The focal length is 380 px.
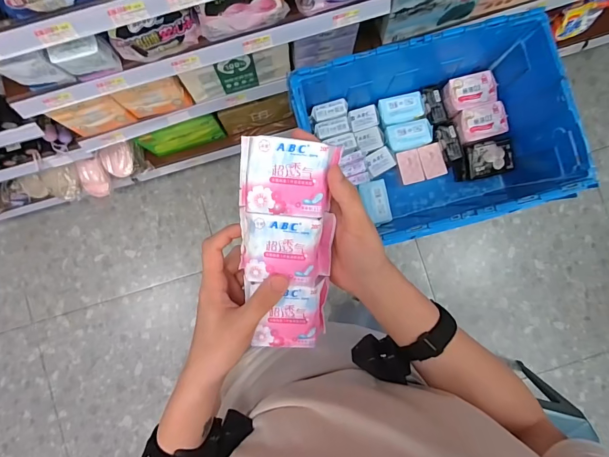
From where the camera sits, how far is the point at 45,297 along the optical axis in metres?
1.594

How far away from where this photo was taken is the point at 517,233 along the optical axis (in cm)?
152.8

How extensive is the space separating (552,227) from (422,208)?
796 millimetres

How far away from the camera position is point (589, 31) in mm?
1438

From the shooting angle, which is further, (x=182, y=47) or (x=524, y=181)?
(x=524, y=181)

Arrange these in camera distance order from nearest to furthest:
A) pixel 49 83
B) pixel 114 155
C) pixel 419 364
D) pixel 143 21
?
pixel 419 364 < pixel 143 21 < pixel 49 83 < pixel 114 155

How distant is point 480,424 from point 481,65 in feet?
3.142

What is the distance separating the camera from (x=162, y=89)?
3.154 ft

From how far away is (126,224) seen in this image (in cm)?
159.7

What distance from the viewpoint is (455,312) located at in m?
1.547

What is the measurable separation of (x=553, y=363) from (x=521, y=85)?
115.6cm

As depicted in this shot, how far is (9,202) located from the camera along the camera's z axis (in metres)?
1.409

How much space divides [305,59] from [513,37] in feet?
1.698

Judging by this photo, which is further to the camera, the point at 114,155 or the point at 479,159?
the point at 114,155

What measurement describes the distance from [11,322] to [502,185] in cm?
196.2

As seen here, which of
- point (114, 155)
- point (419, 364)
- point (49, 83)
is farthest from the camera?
point (114, 155)

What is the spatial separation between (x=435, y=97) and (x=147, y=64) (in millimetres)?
745

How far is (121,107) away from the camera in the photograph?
988 millimetres

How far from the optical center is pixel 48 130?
43.29 inches

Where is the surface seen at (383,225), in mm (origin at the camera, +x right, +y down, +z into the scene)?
(214, -7, 1014)

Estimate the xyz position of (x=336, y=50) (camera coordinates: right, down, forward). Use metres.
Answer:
(0.090, -0.493, 1.042)

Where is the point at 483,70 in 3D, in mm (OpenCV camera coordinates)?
(489, -431, 1025)

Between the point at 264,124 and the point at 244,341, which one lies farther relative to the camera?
the point at 264,124
